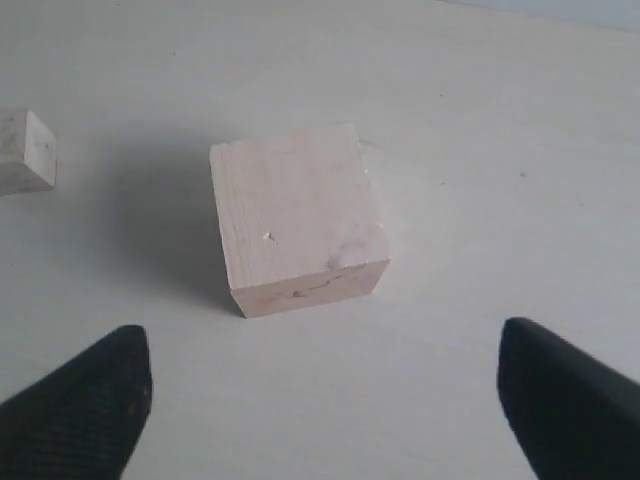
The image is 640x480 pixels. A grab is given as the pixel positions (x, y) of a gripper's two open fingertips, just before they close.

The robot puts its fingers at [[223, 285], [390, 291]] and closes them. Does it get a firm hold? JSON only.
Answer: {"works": true}

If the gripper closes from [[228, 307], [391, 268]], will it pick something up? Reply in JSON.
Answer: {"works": true}

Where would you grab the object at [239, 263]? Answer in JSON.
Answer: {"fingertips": [[227, 303], [392, 271]]}

